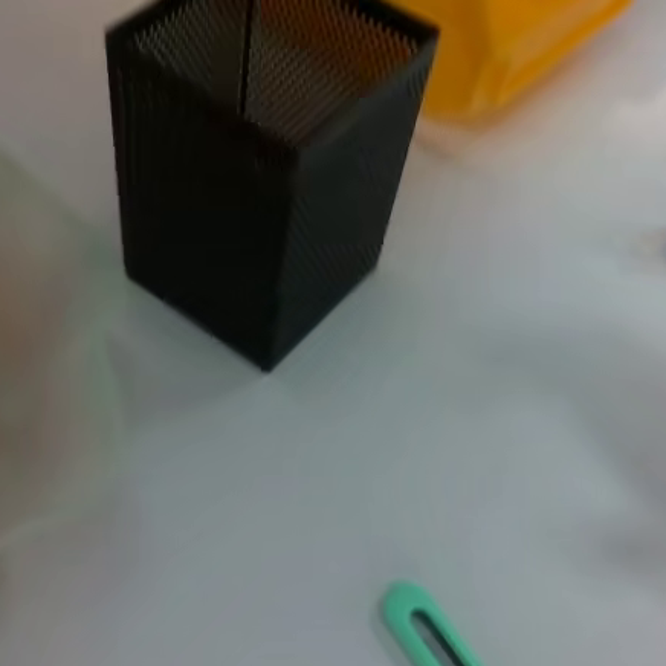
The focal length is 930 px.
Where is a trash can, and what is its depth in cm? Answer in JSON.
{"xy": [236, 228], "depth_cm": 28.7}
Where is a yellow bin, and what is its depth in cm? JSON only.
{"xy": [500, 45], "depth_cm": 35.0}
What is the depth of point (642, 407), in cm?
33.6
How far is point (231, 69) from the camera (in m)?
0.327
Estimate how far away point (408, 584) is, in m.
0.287
